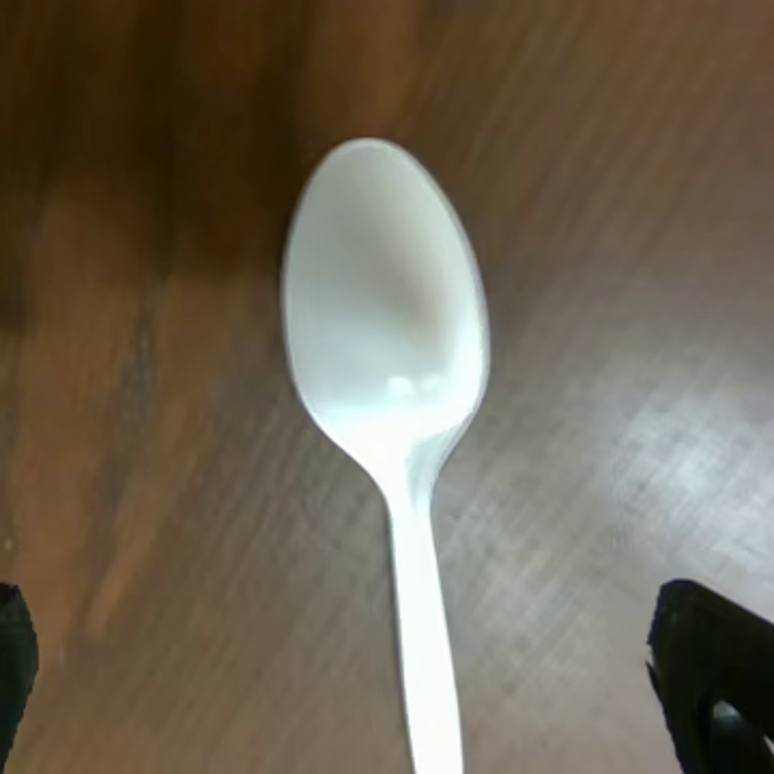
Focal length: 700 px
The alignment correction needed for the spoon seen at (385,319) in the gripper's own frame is 1.0 cm to the right and 2.7 cm up.
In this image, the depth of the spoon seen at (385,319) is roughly 13.2 cm.
